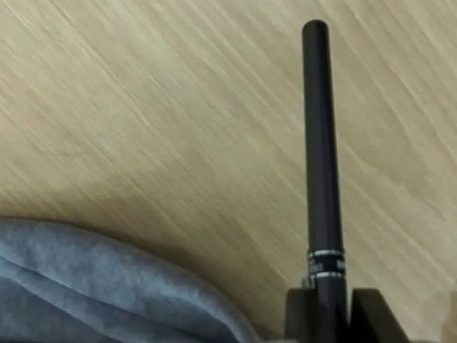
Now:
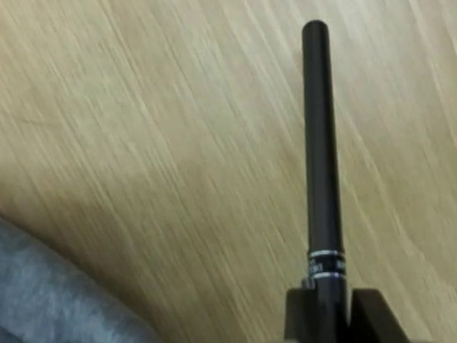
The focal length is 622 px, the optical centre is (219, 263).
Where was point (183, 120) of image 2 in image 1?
[176, 123]
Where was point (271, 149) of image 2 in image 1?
[244, 125]
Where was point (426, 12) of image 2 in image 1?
out of view
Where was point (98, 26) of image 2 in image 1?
[97, 74]
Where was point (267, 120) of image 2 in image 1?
[235, 106]
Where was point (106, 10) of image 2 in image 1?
[99, 61]
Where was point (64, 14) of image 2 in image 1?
[70, 72]
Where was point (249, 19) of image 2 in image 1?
[201, 39]
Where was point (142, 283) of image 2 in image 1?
[182, 243]
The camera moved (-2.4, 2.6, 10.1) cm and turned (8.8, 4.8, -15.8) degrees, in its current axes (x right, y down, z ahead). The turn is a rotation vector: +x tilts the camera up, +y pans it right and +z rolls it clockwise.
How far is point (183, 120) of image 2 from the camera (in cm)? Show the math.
Match in image 1: (176, 123)
Lens distortion: small
Without the rotation = (176, 123) rotated by (-8.8, -4.8, 15.8) degrees = (152, 206)
Parallax in y = 206 - 120 = 86 px
Pixels from centre = 206 - 263 = -57 px
Depth = (focal length * move down - pixels from centre * move ahead) / parallax = (622 * 2.6 - (-57) * 10.1) / 86 = (1617.2 - (-575.7)) / 86 = 2192.9 / 86 = 25.5 cm
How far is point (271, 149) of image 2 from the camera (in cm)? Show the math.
Match in image 1: (244, 125)
Lens distortion: small
Without the rotation = (244, 125) rotated by (-8.8, -4.8, 15.8) degrees = (215, 226)
Parallax in y = 226 - 149 = 77 px
Pixels from centre = 226 - 263 = -37 px
Depth = (focal length * move down - pixels from centre * move ahead) / parallax = (622 * 2.6 - (-37) * 10.1) / 77 = (1617.2 - (-373.7)) / 77 = 1990.9 / 77 = 25.9 cm
